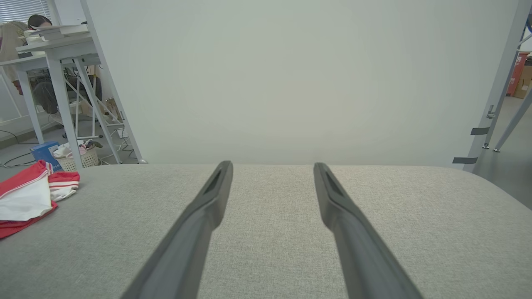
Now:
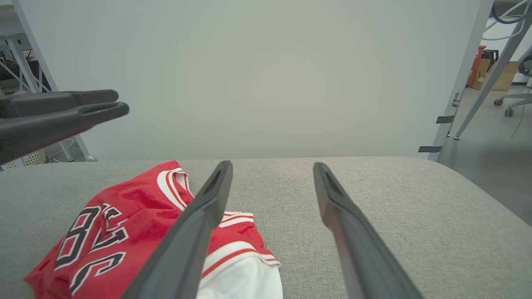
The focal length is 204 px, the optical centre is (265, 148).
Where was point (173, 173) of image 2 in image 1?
hidden
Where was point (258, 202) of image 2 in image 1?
[301, 201]
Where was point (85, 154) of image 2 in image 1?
[139, 157]
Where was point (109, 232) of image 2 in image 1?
hidden
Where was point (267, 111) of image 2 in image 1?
[301, 121]
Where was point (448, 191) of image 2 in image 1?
[480, 199]
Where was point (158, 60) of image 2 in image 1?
[207, 77]
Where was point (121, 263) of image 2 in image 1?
hidden
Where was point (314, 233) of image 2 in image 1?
hidden
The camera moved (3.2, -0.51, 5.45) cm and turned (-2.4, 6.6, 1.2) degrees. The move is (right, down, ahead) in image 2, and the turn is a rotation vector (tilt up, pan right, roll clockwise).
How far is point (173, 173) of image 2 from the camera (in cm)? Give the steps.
Match in image 1: hidden, so can't triangulate
Depth ≈ 29.6 cm
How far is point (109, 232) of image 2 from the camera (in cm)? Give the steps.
Match in image 1: hidden, so can't triangulate
Depth ≈ 19.8 cm
